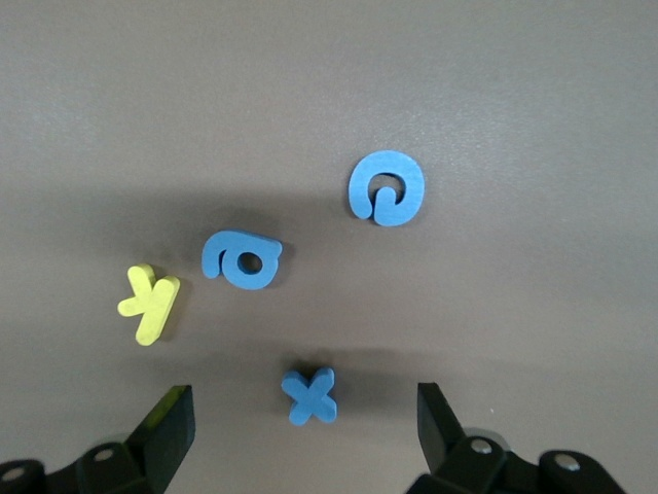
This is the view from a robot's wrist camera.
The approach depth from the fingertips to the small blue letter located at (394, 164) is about 11 millimetres.
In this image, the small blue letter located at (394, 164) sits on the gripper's right.
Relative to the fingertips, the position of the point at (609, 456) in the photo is lower.
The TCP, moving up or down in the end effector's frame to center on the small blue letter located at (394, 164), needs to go 94 millimetres up.
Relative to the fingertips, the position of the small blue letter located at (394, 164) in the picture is higher.
